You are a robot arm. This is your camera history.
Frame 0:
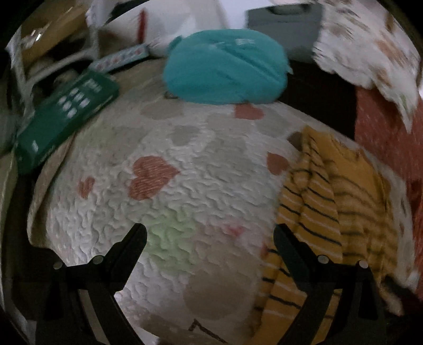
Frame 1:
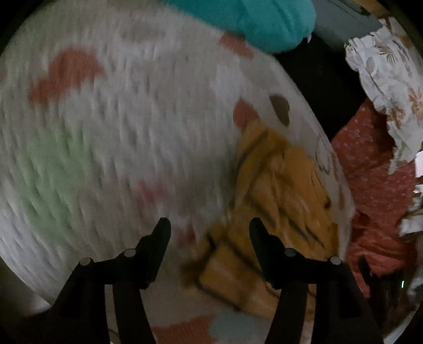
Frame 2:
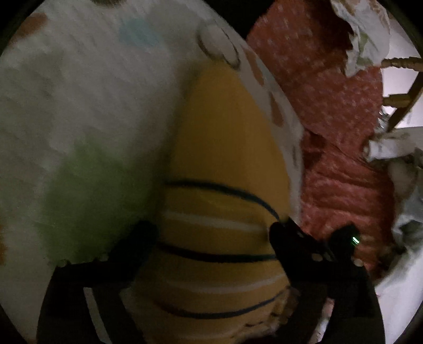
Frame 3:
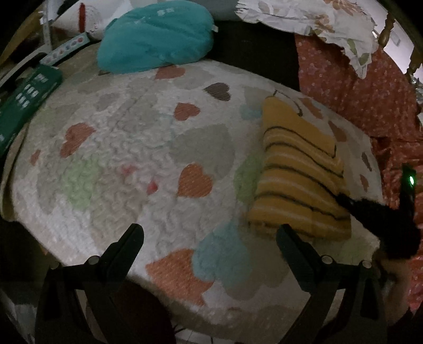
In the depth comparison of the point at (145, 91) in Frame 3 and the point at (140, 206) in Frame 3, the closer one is the point at (140, 206) in Frame 3.
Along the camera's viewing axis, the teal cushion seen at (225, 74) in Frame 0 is 34.1 cm out.
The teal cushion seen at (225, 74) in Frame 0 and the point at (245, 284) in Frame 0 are 42.6 cm apart.
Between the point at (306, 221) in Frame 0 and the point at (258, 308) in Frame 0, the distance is 15.2 cm.
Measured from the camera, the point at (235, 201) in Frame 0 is 25.7 cm away.
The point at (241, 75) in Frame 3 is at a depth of 43.0 cm.
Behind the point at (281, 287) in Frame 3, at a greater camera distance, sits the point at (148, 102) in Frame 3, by 13.2 cm.
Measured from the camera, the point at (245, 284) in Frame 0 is 17.9 cm away.
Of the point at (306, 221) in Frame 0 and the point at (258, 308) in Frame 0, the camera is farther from the point at (306, 221) in Frame 0.
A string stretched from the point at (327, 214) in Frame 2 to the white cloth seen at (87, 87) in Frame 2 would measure 67.2 cm.
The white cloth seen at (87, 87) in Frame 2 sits 7.8 cm from the camera.
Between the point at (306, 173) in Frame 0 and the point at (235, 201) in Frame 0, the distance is 15.4 cm.
